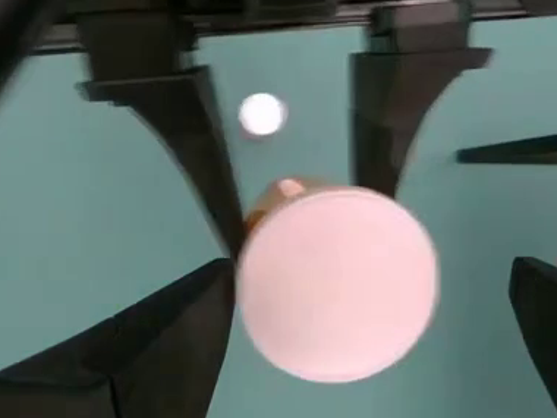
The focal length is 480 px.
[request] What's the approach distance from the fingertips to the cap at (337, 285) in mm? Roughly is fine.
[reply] 14
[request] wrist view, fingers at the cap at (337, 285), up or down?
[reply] down
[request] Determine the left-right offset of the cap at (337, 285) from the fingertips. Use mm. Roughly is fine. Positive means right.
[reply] -7
